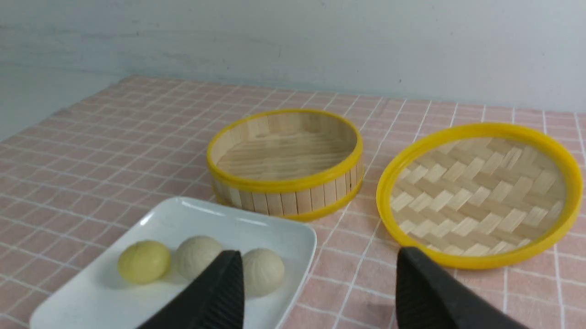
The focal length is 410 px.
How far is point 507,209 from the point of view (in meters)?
0.48

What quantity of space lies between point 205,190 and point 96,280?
0.20m

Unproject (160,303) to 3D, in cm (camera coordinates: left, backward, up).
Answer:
(14.9, -44.1, -13.9)

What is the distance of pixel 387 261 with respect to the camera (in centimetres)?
46.6

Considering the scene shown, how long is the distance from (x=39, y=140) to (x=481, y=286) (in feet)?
2.77

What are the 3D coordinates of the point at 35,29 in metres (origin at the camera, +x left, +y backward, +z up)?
(0.720, -1.126, 0.386)

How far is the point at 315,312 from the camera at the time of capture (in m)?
0.42

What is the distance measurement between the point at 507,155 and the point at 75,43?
1077mm

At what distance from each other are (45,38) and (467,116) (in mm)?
1098

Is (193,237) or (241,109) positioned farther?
(241,109)

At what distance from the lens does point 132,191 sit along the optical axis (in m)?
0.64

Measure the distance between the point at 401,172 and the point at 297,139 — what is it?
188mm

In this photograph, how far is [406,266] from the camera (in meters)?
0.10

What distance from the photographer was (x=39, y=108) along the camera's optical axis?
39.55 inches

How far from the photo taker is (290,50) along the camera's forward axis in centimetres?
88.7

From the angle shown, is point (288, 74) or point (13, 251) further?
point (288, 74)

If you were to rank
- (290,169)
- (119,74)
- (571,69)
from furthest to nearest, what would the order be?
1. (119,74)
2. (571,69)
3. (290,169)

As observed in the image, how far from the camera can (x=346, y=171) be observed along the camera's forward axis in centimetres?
53.7

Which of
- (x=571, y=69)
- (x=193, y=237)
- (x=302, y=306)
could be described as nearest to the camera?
(x=302, y=306)

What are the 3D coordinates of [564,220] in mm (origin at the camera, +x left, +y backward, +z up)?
(-269, -427, -50)

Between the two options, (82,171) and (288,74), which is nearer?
(82,171)

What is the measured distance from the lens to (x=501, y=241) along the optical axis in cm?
44.9

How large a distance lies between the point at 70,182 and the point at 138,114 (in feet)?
0.88
